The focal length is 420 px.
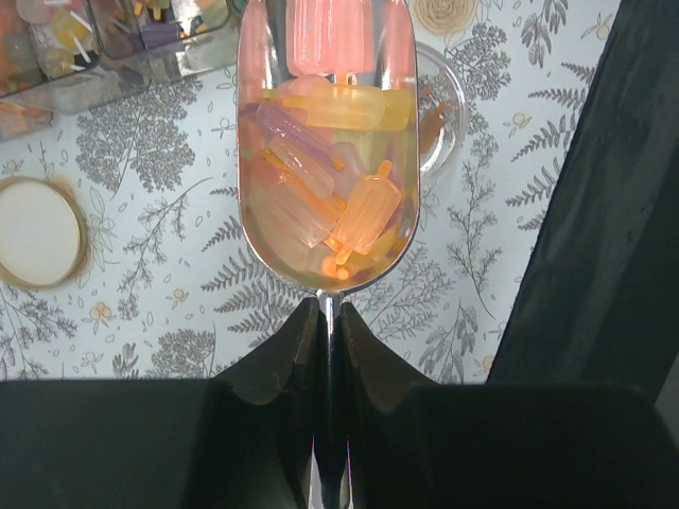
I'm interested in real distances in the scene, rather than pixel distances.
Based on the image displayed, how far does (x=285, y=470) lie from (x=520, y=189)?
0.903 ft

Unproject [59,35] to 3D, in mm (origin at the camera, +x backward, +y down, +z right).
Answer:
(-286, -155, -189)

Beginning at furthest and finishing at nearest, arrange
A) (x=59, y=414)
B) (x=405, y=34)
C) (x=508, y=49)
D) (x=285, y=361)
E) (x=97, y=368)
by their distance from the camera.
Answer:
1. (x=97, y=368)
2. (x=508, y=49)
3. (x=405, y=34)
4. (x=285, y=361)
5. (x=59, y=414)

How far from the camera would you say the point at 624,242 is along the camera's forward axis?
287 mm

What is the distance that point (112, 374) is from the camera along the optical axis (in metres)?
0.334

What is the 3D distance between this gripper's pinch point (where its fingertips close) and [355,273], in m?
0.026

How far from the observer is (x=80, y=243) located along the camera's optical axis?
1.013 ft

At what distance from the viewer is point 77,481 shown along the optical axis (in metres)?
0.030

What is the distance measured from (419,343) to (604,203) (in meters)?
0.161

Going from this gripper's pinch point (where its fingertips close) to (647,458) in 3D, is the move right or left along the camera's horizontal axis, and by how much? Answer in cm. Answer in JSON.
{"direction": "right", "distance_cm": 2.5}

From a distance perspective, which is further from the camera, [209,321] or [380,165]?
[209,321]

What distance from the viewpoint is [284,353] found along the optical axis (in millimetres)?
94

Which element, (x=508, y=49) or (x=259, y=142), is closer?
(x=259, y=142)

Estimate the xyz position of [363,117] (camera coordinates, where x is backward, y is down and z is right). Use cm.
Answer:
(-12.5, -4.3, 1.0)

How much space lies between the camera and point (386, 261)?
13.1 centimetres

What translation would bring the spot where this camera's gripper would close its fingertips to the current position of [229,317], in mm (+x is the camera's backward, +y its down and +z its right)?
(-169, 27, -76)

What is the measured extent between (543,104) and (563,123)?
0.062 feet

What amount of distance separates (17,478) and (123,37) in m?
0.299

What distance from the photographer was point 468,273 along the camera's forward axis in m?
0.299

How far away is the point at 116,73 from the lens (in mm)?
269

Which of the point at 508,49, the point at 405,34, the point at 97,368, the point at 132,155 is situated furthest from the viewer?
the point at 97,368

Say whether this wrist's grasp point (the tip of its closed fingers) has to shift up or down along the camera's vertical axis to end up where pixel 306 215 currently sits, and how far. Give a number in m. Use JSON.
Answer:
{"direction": "up", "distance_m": 0.031}

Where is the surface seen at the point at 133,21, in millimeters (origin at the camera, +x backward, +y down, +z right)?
(-281, -162, -135)

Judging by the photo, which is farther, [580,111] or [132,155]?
[132,155]

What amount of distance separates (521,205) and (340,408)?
23.4cm

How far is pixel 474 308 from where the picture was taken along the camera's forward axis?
0.303m

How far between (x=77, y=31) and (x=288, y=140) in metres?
0.257
